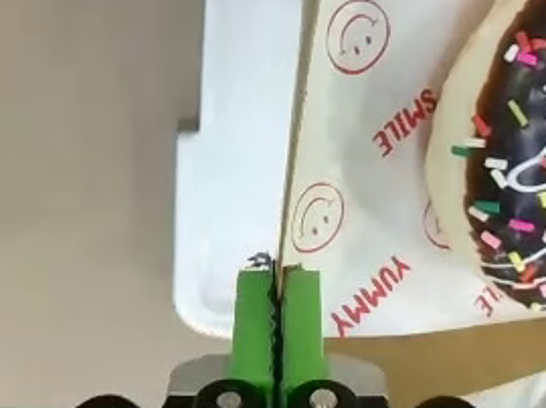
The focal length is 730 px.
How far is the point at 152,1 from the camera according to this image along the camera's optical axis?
456mm

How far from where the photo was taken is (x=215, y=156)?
51.5 centimetres

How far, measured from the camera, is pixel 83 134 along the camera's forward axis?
50.2 cm

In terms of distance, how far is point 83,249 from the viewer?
1.826 ft

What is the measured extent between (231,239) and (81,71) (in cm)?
17.2

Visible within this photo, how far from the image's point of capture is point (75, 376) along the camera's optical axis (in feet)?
2.08

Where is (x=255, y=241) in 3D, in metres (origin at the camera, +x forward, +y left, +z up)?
(0.564, 0.013, -0.029)

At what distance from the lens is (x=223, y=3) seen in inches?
17.84

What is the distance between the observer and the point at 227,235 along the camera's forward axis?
21.86 inches

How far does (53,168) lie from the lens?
0.51m

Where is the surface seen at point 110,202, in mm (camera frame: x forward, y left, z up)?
(536, 120, 0)

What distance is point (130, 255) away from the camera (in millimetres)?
564

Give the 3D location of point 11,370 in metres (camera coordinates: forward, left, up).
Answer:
(0.623, 0.233, -0.155)
